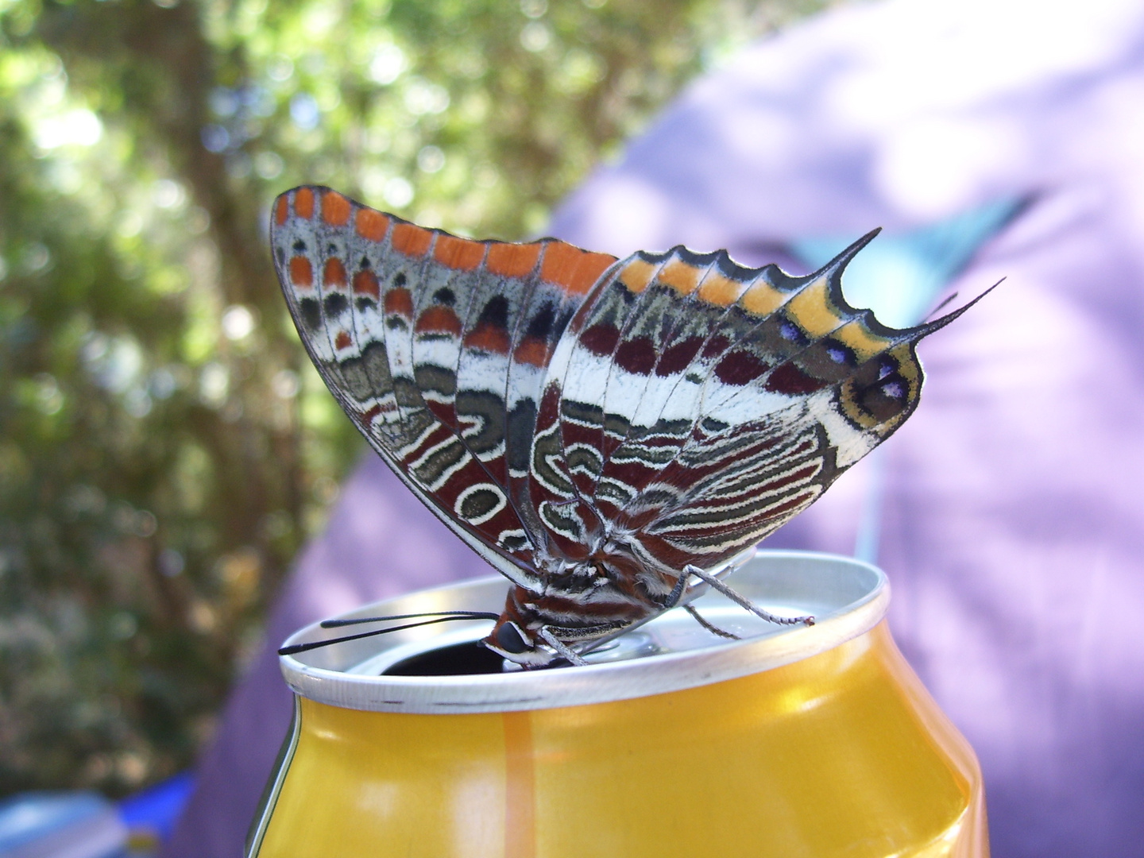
- From this vantage point, how far off is the metallic can lid @ 615,662 in millimetres? Reply in plain English.
- Roughly 108 mm.
- From this vantage point, how far off is point 589,714 in millimetres? Reply in plain English.
- Roughly 107 mm.
- From this vantage point, how far off is the butterfly @ 590,403 in millimetres? Reply in plain English.
- Roughly 138 mm.
- From this vantage point, how far off is point 631,337 in millimetres? Reply in plain English.
- Roughly 136 mm.
- From this vantage point, how far off is point 640,730 in millimetres? Reply in plain English.
- Roughly 107 mm.
